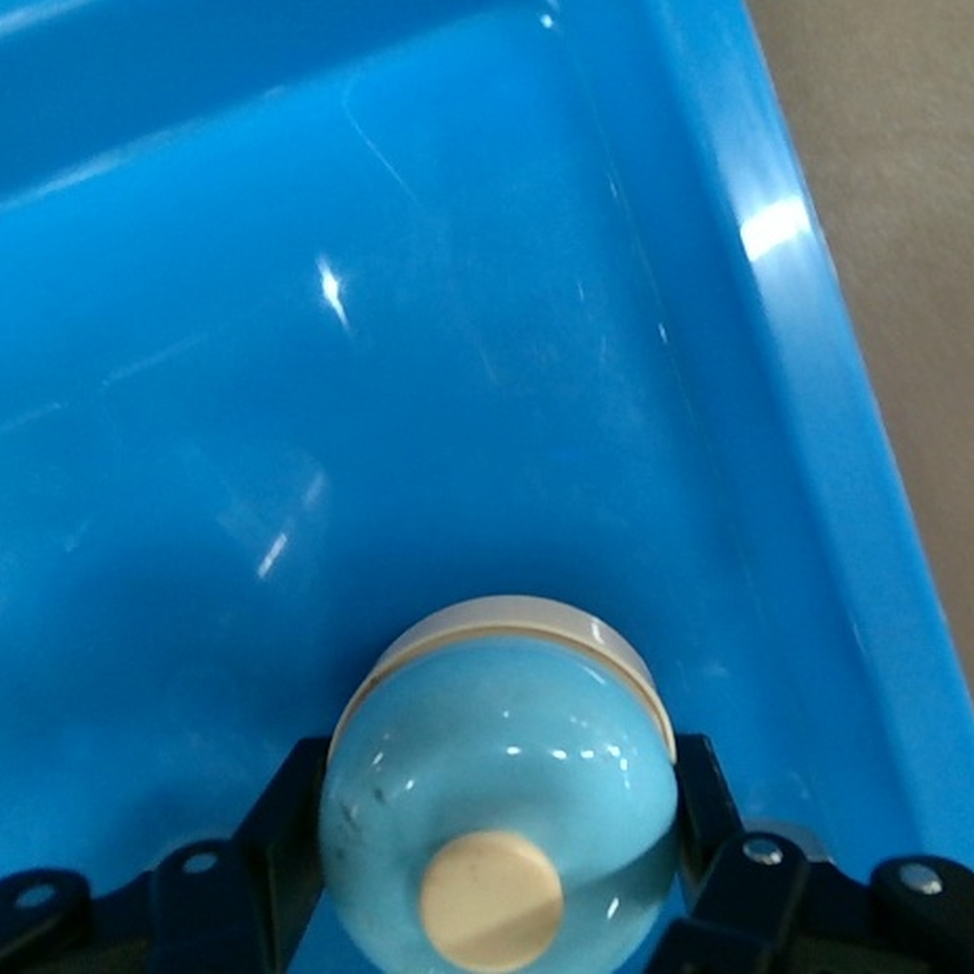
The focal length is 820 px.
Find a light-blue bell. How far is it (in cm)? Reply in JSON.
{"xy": [501, 808], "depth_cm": 11.1}
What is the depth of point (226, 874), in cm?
10.9
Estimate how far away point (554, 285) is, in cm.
15.5
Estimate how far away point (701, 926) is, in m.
0.090
